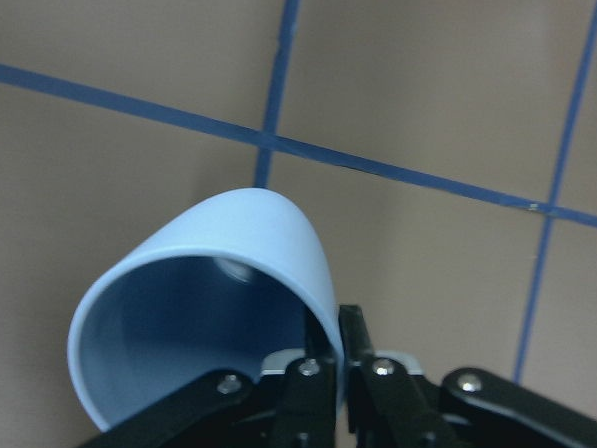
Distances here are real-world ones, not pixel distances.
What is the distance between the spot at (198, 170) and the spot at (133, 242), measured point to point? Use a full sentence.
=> The real-world distance between the spot at (198, 170) and the spot at (133, 242) is approximately 5.8 cm.
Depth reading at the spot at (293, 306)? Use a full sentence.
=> The scene depth at the spot at (293, 306) is 21.7 cm.
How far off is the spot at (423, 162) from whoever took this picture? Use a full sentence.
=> In camera coordinates, the spot at (423, 162) has a depth of 33.5 cm.
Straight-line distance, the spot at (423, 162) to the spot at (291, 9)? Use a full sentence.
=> The direct distance between the spot at (423, 162) and the spot at (291, 9) works out to 13.7 cm.
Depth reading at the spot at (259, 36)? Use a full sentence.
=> The distance from the camera to the spot at (259, 36) is 28.8 cm.
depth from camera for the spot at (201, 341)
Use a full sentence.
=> In this image, the depth of the spot at (201, 341) is roughly 19.6 cm.
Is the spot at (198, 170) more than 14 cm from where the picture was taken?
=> yes
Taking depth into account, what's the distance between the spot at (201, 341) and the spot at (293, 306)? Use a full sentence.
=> The estimated distance from the spot at (293, 306) to the spot at (201, 341) is 4.5 cm.
